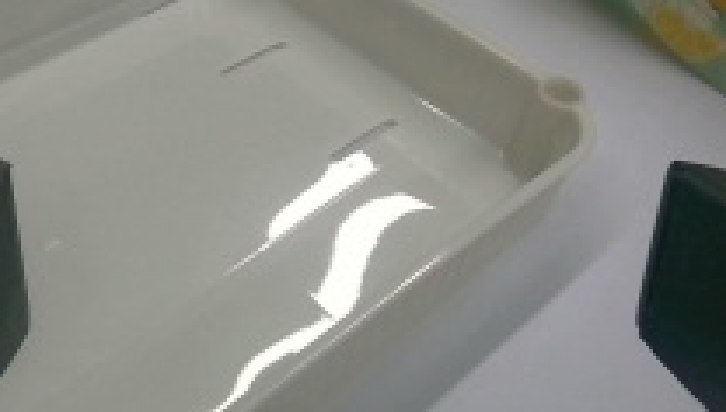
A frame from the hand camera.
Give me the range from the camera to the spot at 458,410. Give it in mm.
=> 223 millimeters.
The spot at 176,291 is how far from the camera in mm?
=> 238 millimeters.
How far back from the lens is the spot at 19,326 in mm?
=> 93 millimeters.
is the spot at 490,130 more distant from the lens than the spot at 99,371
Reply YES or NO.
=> YES.
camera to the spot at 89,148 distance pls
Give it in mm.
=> 274 millimeters.
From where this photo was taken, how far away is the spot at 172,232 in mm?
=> 254 millimeters.
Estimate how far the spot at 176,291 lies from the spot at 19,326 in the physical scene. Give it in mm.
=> 146 millimeters.
